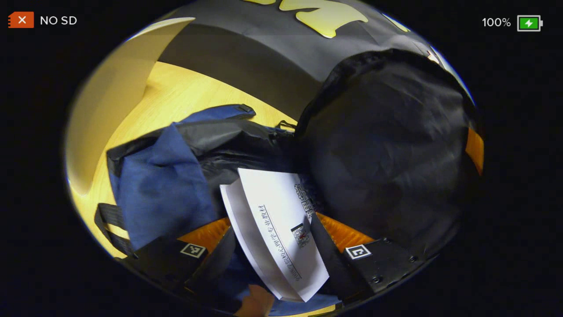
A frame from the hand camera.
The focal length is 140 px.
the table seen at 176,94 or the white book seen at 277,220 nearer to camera the white book
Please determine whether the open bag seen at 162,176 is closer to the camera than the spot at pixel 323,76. yes
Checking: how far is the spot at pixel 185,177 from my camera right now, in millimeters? approx. 109 millimeters
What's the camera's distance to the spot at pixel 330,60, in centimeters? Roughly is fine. approx. 31 centimeters
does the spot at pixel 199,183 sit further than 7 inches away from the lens no
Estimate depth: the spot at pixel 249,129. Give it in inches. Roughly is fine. approx. 7 inches
